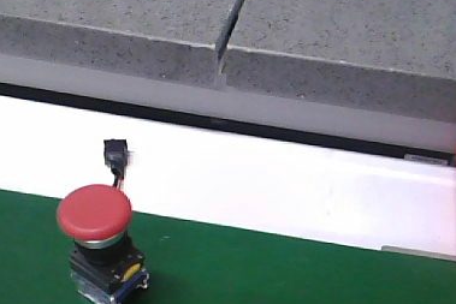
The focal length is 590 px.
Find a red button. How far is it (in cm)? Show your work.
Location: (93, 214)
Opposite edges: (58, 213), (131, 213)
Size in pixels = 131 - 58 = 73 px
Real size ~ 3.6 cm
Distance = focal length * real size / size in pixels = 590 * 3.6 / 73 = 29.1 cm
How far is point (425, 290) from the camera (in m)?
0.36
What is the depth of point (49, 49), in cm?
52.5
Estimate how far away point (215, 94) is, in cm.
53.5
